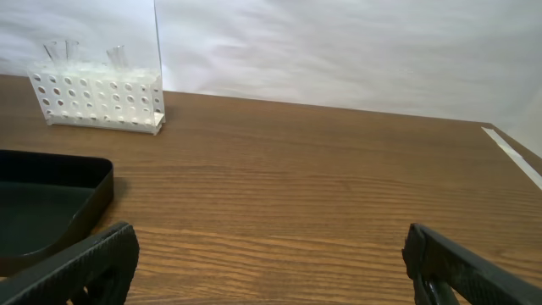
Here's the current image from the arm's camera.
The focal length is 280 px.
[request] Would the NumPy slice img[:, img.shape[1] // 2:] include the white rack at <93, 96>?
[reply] no
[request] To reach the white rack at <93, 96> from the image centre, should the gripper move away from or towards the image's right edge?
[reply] away from
